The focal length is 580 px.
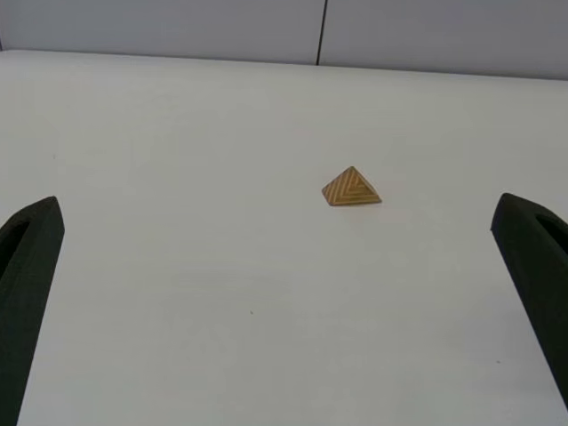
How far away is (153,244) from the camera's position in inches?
16.97

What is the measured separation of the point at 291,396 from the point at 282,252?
0.130 m

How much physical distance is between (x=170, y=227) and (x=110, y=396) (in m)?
0.160

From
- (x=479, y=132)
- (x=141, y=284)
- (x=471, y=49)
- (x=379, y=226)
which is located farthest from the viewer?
(x=471, y=49)

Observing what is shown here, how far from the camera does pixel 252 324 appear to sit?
0.377m

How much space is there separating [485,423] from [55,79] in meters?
0.552

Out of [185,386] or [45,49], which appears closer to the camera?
[185,386]

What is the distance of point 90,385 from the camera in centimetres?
32.4

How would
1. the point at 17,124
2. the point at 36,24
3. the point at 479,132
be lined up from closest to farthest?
the point at 17,124, the point at 479,132, the point at 36,24

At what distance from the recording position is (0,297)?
0.284ft

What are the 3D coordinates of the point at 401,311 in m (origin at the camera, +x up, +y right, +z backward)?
(-0.069, 0.081, -0.402)

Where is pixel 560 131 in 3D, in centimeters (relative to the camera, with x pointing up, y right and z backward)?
(8.8, 29.9, -64.6)

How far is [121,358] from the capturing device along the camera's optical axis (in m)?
0.342

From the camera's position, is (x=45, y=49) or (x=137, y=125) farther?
(x=45, y=49)

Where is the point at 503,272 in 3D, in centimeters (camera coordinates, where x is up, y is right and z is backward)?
(-4.6, 16.7, -44.7)

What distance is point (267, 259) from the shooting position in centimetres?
43.0

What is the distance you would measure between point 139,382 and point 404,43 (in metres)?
0.554

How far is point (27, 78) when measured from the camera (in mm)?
634

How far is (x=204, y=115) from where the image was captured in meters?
0.603

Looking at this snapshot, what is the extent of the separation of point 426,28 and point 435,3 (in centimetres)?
3.1

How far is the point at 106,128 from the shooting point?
0.560m

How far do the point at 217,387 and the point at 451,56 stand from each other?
1.847ft

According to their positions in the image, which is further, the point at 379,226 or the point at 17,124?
the point at 17,124
